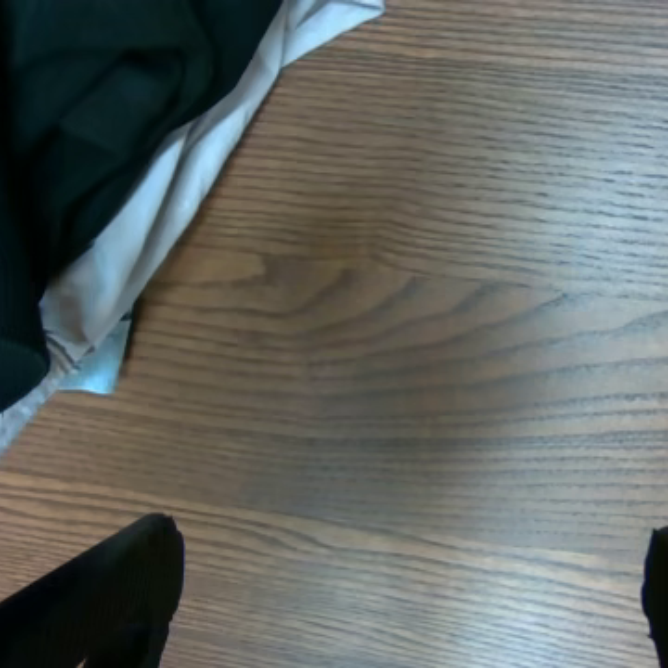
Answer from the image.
Please say whether the black garment at pixel (4, 102) lies to the right of the robot's hand.
(a) Yes
(b) No
(b) No
For the gripper to line up with the black garment at pixel (4, 102), what vertical move in the tool frame is needed?
(a) 2.3 inches up
(b) 2.3 inches down
(a) 2.3 inches up
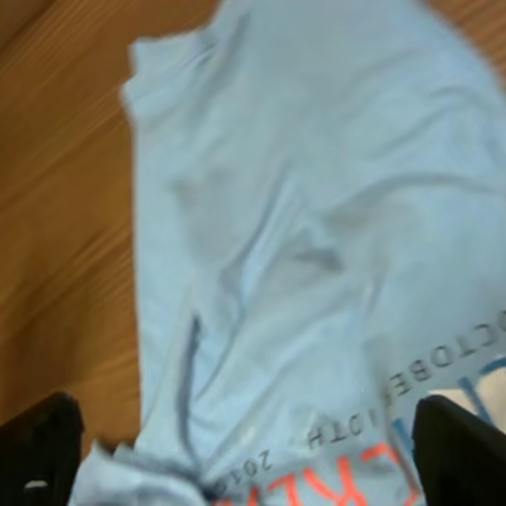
Please say whether the T-shirt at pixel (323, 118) lies to the right of the robot's hand.
(a) Yes
(b) No
(a) Yes
For the gripper to line up with the T-shirt, what vertical move in the tool frame is needed?
0.6 inches up
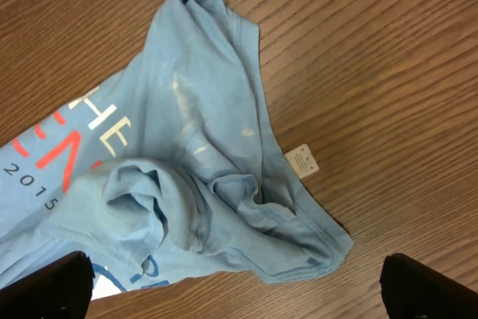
Please say whether the blue fabric at pixel (193, 206) lies to the right of the robot's hand.
(a) Yes
(b) No
(b) No
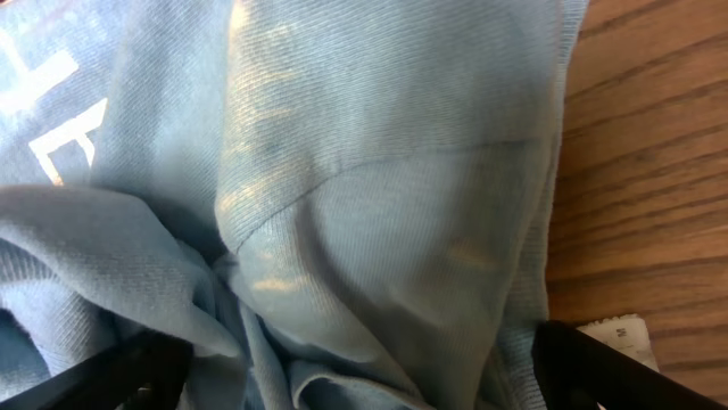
Please say whether the blue fabric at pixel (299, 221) lies to the right of the robot's hand.
(a) Yes
(b) No
(b) No
